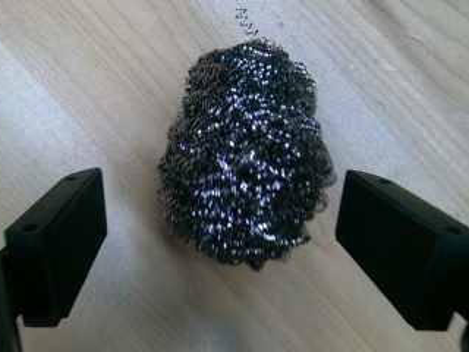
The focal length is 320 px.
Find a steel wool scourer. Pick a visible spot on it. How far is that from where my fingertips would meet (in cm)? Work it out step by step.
Where the fingertips would meet: at (219, 194), depth: about 11.2 cm
Steel wool scourer: at (246, 154), depth: about 7.9 cm
Forward = object depth - fingertip depth = 7.9 - 11.2 = -3.3 cm
Right of the fingertips: about 0.4 cm
Down from the fingertips: about -1.2 cm
Straight-line distance = sqrt(forward^2 + right^2 + down^2) = sqrt((-3.3)^2 + 0.4^2 + (-1.2)^2) = 3.5 cm
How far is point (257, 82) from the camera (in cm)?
8.1
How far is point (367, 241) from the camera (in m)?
0.085
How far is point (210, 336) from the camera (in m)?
0.134
